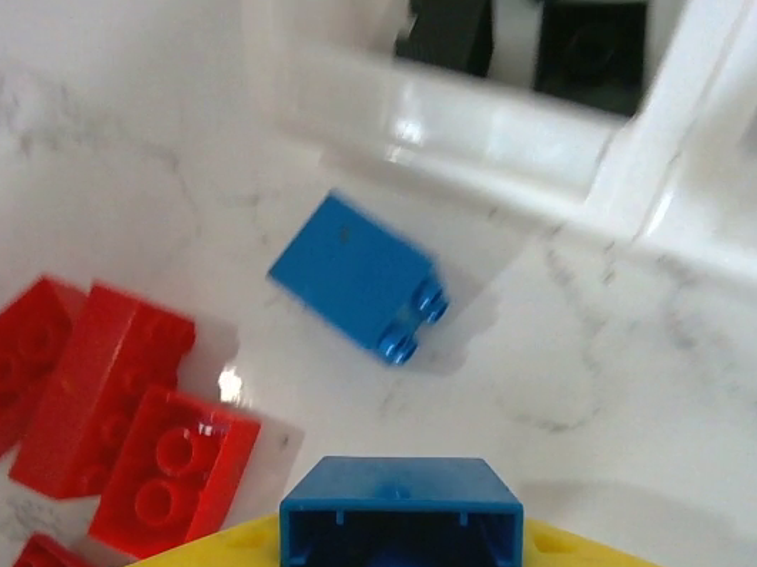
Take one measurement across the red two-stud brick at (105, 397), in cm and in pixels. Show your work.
Actual span ≈ 6.1 cm
Opposite edges: (58, 498), (149, 304)
Span in the image = √((149 − 58)² + (498 − 304)²) = 214 px
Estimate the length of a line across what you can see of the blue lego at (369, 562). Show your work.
Actual span ≈ 3.0 cm
Opposite edges: (281, 562), (521, 562)
Span in the image = 521 − 281 = 240 px
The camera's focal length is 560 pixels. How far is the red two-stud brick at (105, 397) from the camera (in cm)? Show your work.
Distance from the camera = focal length × actual span ÷ span in the image = 560 × 6.1 ÷ 214 = 16.0 cm
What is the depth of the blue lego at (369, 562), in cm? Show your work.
Distance from the camera = focal length × actual span ÷ span in the image = 560 × 3.0 ÷ 240 = 7.0 cm
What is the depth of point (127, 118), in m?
0.220
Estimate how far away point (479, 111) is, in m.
0.145
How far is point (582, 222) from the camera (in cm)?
15.2
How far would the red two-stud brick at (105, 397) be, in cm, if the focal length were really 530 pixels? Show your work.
Distance from the camera = focal length × actual span ÷ span in the image = 530 × 6.1 ÷ 214 = 15.1 cm
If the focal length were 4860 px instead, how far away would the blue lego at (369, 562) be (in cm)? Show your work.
Distance from the camera = focal length × actual span ÷ span in the image = 4860 × 3.0 ÷ 240 = 60.8 cm
